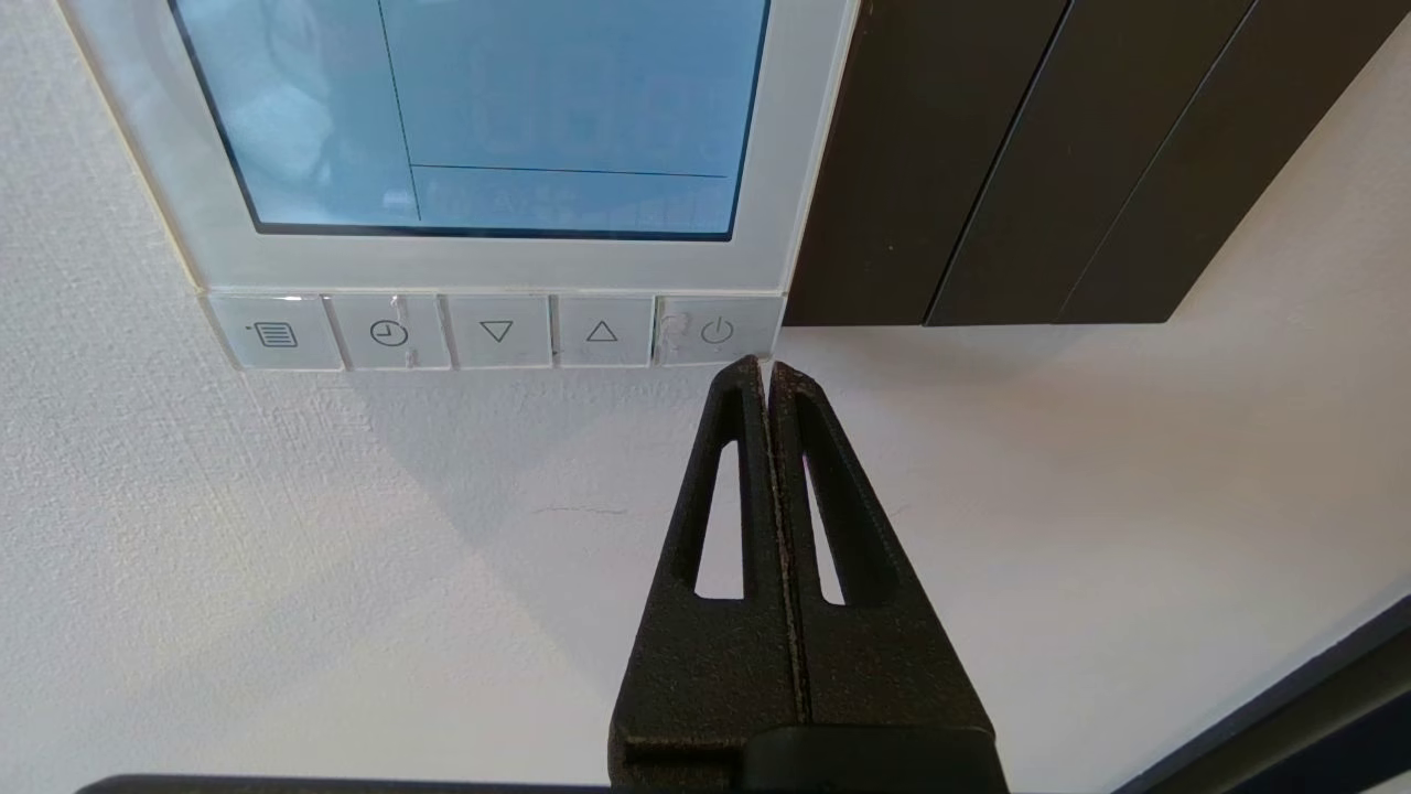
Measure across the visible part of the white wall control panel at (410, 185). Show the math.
Physical span ≈ 8.5 cm
Edges: (148, 185), (815, 185)
Span in pixels = 815 − 148 = 667 px
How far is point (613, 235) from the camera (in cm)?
10.2
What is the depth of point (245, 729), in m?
0.229
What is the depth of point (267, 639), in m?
0.194
